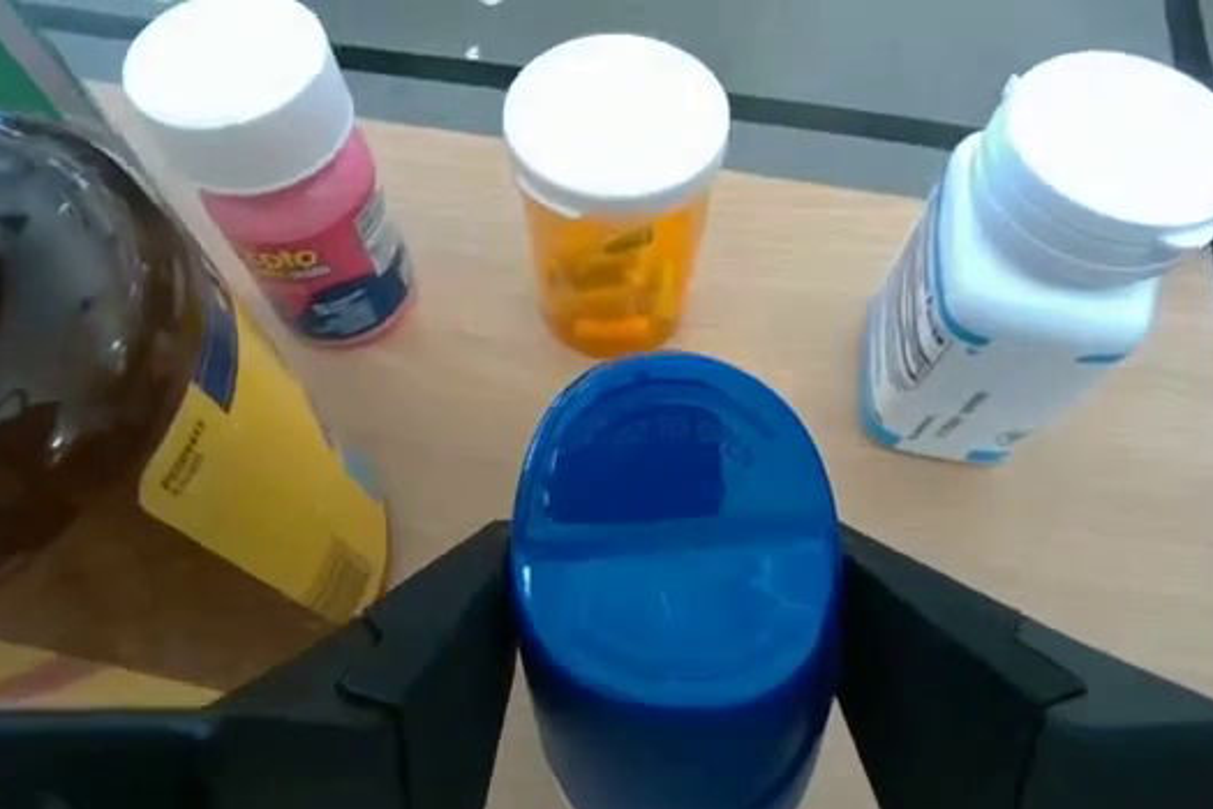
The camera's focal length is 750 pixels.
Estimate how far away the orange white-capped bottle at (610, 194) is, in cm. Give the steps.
Real size ≈ 3.8 cm
Endpoints: (527, 212), (715, 172)
Size in pixels = √((715 − 527)² + (212 − 172)²) = 192 px
Depth = focal length × real size / size in pixels = 750 × 3.8 / 192 = 14.8 cm
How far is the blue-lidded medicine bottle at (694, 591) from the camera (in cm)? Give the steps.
Real size ≈ 3.8 cm
Endpoints: (511, 591), (842, 591)
Size in pixels = 842 − 511 = 331 px
Depth = focal length × real size / size in pixels = 750 × 3.8 / 331 = 8.6 cm
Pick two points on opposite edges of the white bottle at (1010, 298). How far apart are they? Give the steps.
Real size ≈ 9.2 cm
Endpoints: (903, 452), (1172, 68)
Size in pixels = √((1172 − 903)² + (452 − 68)²) = 469 px
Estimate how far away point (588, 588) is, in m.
0.09
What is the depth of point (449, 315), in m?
0.21
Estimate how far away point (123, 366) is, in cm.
8.1
